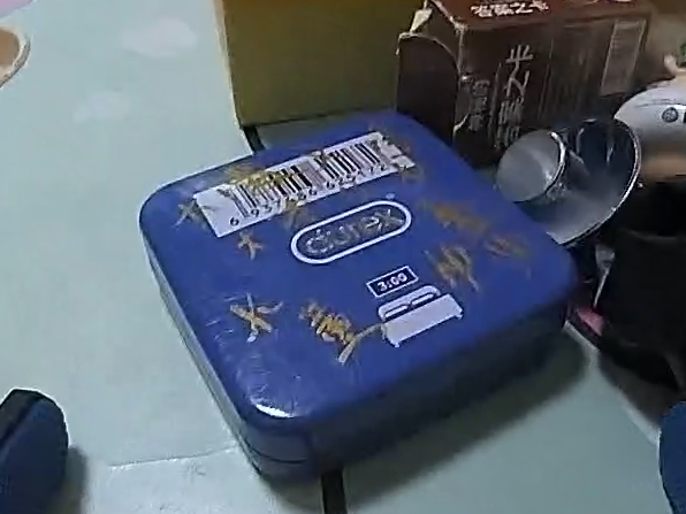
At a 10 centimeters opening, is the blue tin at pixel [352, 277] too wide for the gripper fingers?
No
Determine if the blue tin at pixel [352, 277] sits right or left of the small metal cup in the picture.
left
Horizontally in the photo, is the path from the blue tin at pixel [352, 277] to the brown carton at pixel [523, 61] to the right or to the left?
right
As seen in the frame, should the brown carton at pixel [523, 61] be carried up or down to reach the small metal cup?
down
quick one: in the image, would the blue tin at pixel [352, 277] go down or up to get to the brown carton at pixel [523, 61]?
up
